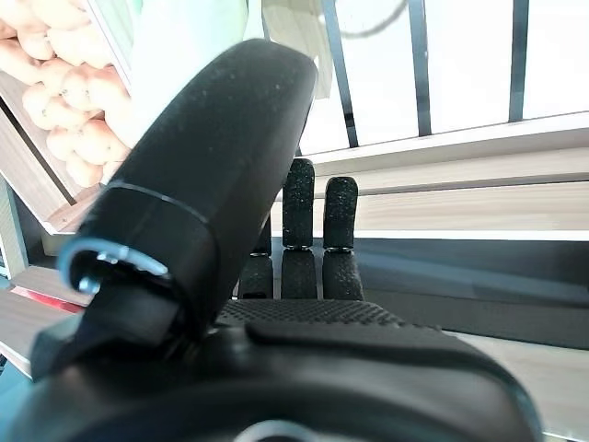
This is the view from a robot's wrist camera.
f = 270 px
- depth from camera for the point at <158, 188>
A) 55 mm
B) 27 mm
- A
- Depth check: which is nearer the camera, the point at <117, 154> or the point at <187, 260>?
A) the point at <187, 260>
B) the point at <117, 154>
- A
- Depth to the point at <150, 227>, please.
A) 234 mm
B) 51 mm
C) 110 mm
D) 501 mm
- B
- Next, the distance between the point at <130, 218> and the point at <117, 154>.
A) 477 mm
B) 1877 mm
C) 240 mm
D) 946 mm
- A
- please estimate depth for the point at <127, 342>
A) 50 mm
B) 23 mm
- A
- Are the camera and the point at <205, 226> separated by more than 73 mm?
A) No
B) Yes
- A
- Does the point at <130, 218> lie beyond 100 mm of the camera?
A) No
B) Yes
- A
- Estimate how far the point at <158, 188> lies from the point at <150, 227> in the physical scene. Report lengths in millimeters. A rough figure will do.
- 9 mm
